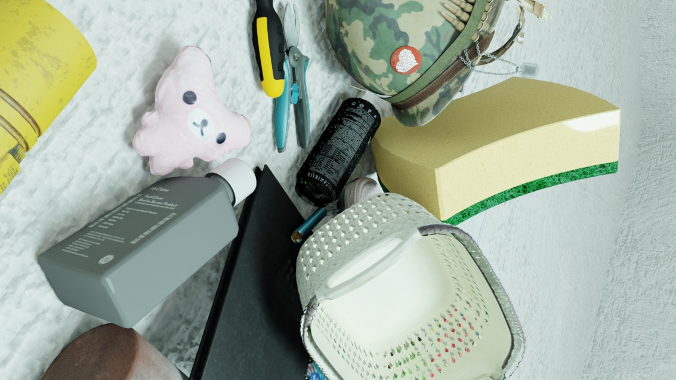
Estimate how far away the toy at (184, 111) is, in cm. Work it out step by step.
Edges: (181, 50), (242, 148)
Physical size across the line of sight ≈ 9.5 cm
Apparent size = sqrt((242 - 181)^2 + (148 - 50)^2) = 115 px
Focal length ≈ 550 px
Distance from the camera = focal length * physical size / apparent size = 550 * 9.5 / 115 = 45.4 cm
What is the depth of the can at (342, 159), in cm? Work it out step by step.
Edges: (366, 100), (307, 203)
Physical size across the line of sight ≈ 13.5 cm
Apparent size = sqrt((366 - 307)^2 + (203 - 100)^2) = 119 px
Distance from the camera = focal length * physical size / apparent size = 550 * 13.5 / 119 = 62.4 cm
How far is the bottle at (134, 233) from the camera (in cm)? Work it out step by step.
Edges: (58, 299), (255, 175)
Physical size across the line of sight ≈ 18.2 cm
Apparent size = sqrt((255 - 58)^2 + (299 - 175)^2) = 233 px
Distance from the camera = focal length * physical size / apparent size = 550 * 18.2 / 233 = 43.0 cm
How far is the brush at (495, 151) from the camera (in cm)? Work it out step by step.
Edges: (381, 184), (620, 109)
Physical size across the line of sight ≈ 30.3 cm
Apparent size = sqrt((620 - 381)^2 + (184 - 109)^2) = 250 px
Distance from the camera = focal length * physical size / apparent size = 550 * 30.3 / 250 = 66.7 cm
